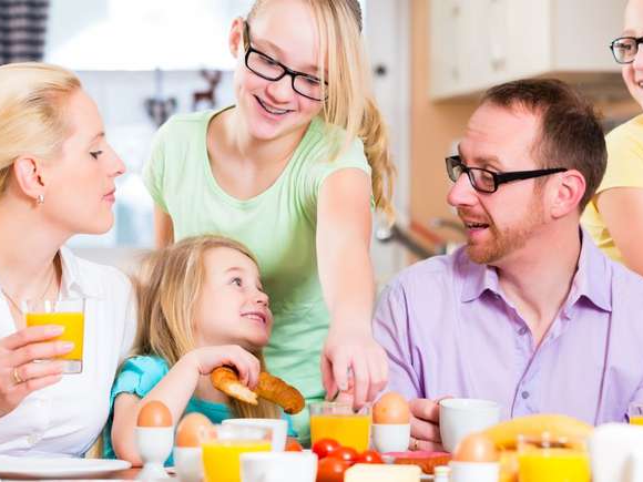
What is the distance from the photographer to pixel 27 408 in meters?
2.08

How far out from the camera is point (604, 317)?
2.30 meters

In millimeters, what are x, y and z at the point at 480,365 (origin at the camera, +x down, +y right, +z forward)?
(240, 308, 2296)

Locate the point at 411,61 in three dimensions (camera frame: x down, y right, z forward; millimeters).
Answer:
(-951, 479, 6291)

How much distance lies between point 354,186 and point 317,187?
0.31ft

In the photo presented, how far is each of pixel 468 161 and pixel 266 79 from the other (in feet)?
1.38

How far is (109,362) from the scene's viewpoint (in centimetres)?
220

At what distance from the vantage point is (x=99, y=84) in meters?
6.06

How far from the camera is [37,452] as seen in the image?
2096 millimetres

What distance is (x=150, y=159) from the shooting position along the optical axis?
2.61 meters

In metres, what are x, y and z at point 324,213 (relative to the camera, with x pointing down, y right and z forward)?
(-0.05, 0.01, 2.25)

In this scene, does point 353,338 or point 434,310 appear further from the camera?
point 434,310

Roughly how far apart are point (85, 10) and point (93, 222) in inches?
164

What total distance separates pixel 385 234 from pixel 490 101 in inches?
118

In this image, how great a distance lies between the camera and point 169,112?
602cm

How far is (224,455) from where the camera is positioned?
1442mm

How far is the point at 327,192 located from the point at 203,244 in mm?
294

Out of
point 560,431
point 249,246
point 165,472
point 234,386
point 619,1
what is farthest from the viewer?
point 619,1

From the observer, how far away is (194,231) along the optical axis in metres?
2.53

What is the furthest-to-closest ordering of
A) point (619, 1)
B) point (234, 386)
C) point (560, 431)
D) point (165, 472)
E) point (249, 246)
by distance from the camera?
point (619, 1), point (249, 246), point (234, 386), point (165, 472), point (560, 431)

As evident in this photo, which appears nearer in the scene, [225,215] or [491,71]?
[225,215]

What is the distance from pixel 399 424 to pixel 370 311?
1.22 feet
